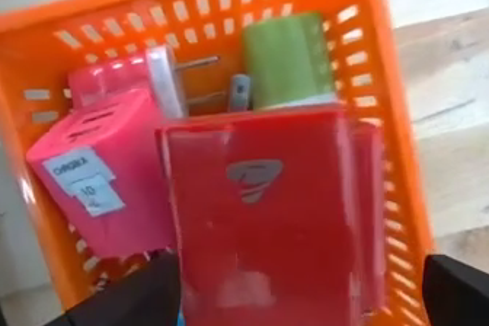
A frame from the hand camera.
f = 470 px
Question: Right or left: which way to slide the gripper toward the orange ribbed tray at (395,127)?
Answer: Right.

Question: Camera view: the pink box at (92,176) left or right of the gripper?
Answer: Left.

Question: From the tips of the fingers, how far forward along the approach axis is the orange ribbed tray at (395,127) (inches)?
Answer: 1.3 in.

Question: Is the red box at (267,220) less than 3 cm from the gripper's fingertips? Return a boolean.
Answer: True

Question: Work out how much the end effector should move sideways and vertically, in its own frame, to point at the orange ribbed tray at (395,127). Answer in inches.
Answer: 1.0 in right / 1.0 in up.

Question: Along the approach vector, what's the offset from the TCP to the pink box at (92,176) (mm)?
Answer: 20 mm.

